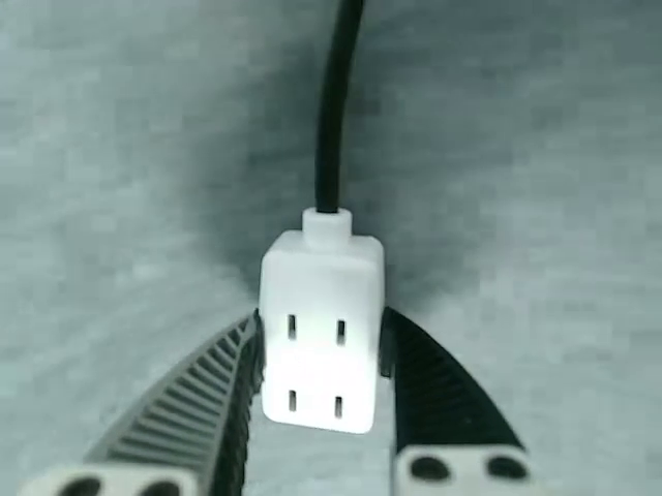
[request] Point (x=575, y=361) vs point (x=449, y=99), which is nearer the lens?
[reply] point (x=449, y=99)
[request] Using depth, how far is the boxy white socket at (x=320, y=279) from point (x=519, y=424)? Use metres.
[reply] 0.093 m
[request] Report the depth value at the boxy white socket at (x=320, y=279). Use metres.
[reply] 0.113 m
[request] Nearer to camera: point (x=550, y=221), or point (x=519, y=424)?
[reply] point (x=550, y=221)
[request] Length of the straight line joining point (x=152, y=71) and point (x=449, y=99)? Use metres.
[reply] 0.081 m
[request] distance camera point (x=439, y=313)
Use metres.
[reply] 0.144 m
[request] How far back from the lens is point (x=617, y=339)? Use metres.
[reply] 0.141 m
